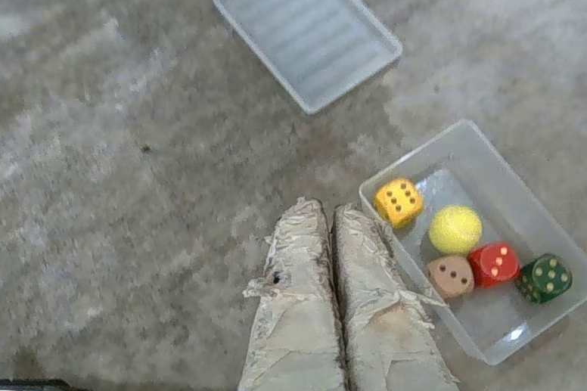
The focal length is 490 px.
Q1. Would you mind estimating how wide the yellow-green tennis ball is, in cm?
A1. 6.3 centimeters.

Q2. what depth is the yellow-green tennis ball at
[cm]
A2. 61.0 centimeters.

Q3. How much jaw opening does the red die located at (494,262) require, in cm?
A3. 5.6 centimeters.

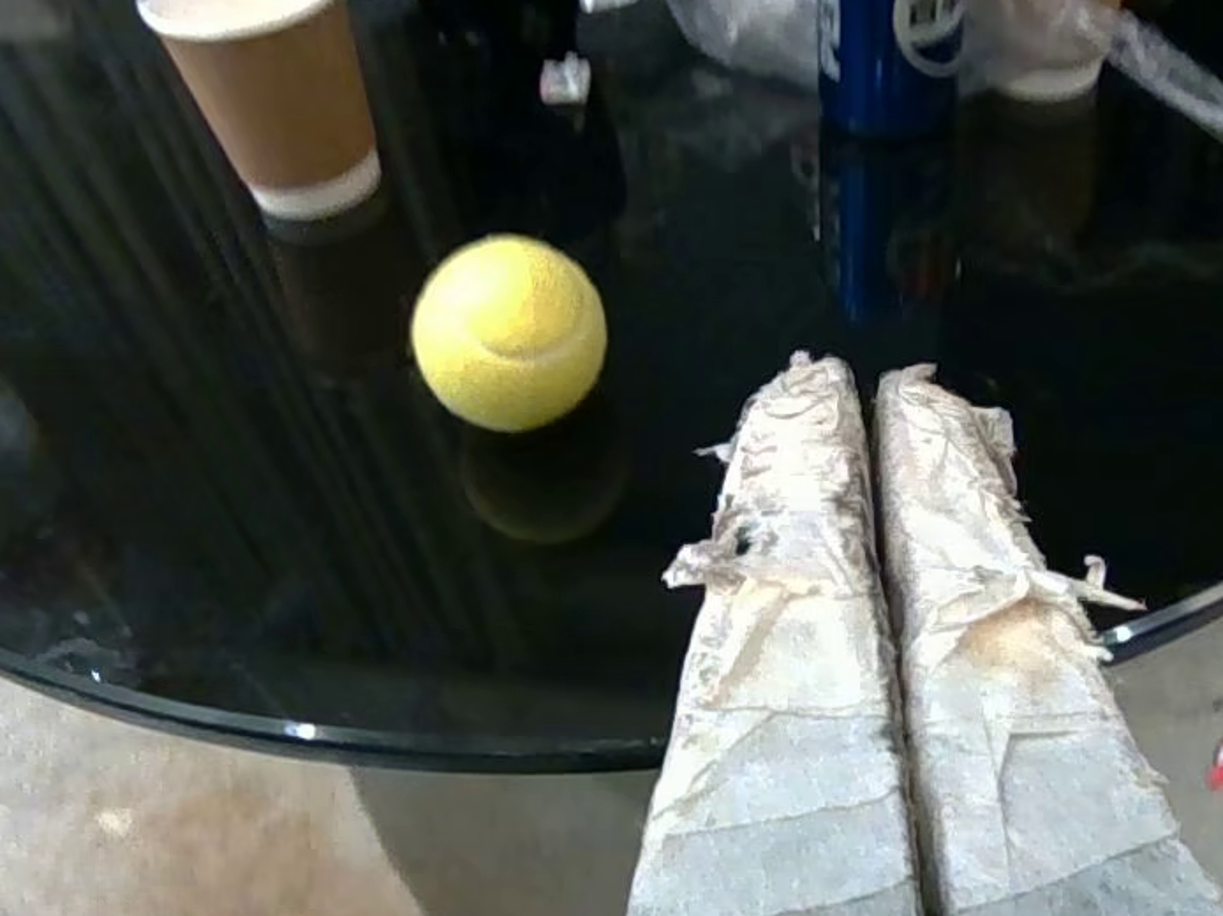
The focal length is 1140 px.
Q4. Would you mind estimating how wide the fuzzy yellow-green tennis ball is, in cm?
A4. 6.4 centimeters.

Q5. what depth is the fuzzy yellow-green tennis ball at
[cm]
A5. 37.1 centimeters.

